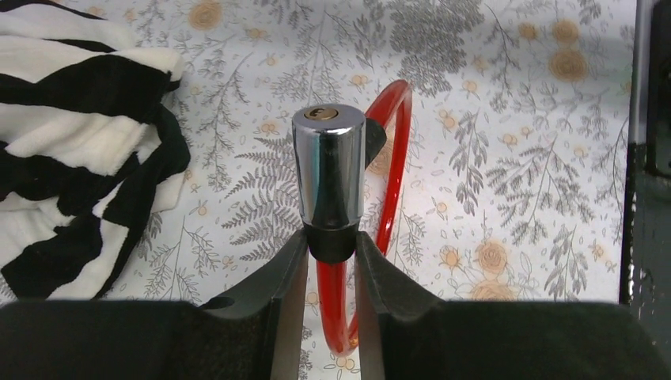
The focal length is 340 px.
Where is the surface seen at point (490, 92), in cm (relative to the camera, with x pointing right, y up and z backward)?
(16.0, 10.6, -35.2)

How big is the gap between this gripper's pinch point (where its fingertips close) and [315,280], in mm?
183

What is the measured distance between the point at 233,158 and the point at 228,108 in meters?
0.058

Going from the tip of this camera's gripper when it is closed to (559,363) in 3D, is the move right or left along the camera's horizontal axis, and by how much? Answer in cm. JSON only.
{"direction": "right", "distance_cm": 2.3}

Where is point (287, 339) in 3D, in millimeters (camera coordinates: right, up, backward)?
(-12, -36, -83)

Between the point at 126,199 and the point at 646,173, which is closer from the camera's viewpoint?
the point at 126,199

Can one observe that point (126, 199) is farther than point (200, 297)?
No

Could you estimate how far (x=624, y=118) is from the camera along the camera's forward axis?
0.339m

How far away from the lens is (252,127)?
1.172ft

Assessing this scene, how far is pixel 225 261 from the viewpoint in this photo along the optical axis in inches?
12.87

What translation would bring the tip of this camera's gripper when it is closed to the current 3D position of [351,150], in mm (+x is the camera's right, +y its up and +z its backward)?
(7, 33, 38)

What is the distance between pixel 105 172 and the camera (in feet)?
0.985

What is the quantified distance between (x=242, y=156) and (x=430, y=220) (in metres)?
0.199

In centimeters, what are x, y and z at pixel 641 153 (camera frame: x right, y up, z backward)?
(29.8, 4.0, -32.9)

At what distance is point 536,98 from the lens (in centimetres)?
34.8

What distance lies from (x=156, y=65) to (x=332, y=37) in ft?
0.600

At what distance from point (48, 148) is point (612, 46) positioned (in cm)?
55.6

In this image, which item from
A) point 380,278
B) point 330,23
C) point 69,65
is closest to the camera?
point 380,278

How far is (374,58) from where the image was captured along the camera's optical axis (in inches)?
14.49

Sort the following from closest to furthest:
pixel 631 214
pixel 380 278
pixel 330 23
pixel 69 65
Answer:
1. pixel 380 278
2. pixel 69 65
3. pixel 631 214
4. pixel 330 23

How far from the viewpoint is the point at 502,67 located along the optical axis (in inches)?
14.09

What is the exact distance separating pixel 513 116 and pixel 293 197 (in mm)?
239

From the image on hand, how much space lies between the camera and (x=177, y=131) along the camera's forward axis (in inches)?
12.75

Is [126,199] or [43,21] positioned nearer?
[126,199]

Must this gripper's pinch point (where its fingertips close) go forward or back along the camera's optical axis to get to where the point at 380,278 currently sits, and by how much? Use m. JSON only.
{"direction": "back", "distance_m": 0.058}

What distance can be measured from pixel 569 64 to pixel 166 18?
0.451 meters

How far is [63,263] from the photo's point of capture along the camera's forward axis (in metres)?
0.323
